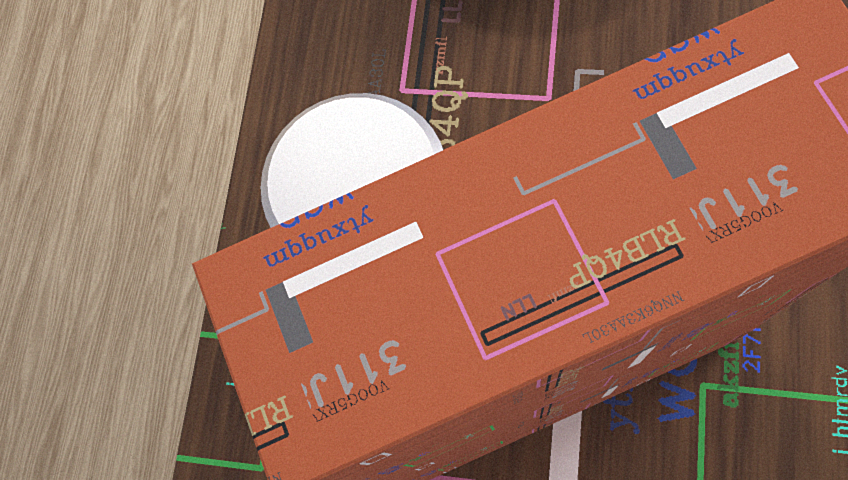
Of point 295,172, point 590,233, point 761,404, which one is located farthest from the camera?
point 761,404

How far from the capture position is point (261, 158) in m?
0.444

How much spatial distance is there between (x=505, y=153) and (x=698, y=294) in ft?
0.183

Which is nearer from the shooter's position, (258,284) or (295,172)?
(258,284)

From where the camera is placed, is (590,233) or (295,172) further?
(295,172)

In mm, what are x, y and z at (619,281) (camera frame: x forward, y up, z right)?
(188, -9, 45)

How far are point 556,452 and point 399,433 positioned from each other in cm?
21.8

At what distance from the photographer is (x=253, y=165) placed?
1.456 ft

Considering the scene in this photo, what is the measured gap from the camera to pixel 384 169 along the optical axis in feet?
1.033

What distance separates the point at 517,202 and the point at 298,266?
5.5 centimetres

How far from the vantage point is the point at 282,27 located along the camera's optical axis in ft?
1.529

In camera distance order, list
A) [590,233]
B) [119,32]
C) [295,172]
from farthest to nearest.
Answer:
[119,32], [295,172], [590,233]

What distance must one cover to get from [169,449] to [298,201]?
825 millimetres

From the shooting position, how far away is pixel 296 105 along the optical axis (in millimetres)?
451

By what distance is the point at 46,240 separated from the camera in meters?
1.145

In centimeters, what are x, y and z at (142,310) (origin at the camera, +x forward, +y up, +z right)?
(109.8, -9.4, -37.7)

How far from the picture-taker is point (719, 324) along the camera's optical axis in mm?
255

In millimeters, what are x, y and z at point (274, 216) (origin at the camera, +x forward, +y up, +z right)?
(315, 9, -57)

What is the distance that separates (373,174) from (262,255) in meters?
0.120

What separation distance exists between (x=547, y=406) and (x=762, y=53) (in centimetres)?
12.9

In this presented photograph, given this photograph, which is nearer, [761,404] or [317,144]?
[317,144]

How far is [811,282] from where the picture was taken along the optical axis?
0.836 ft

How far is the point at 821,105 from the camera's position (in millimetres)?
194
